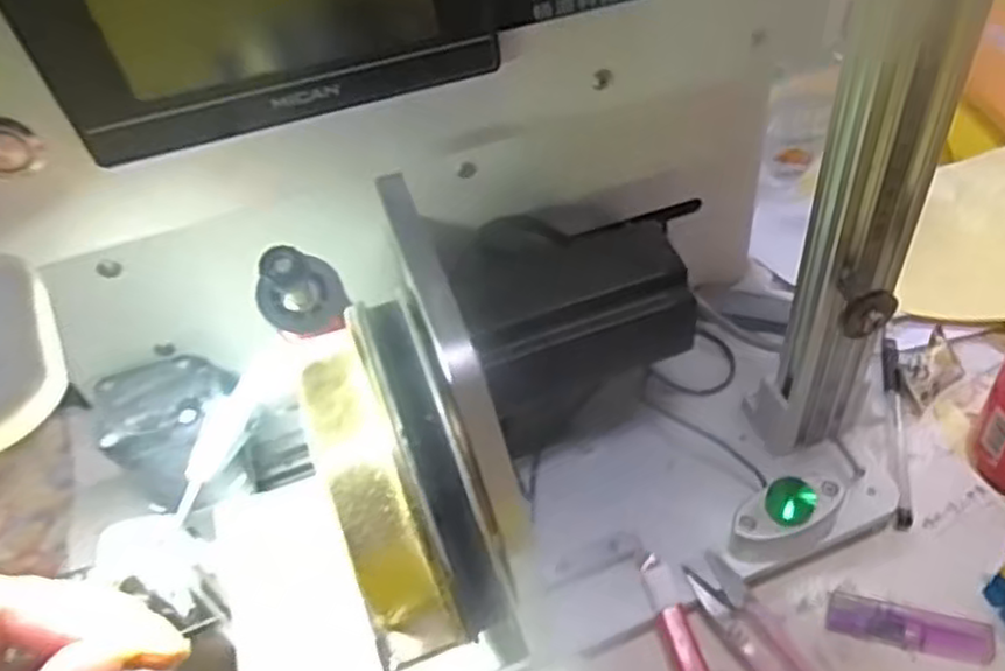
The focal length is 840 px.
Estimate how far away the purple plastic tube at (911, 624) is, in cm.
40.4
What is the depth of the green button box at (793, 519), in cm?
41.2
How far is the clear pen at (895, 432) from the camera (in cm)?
46.7
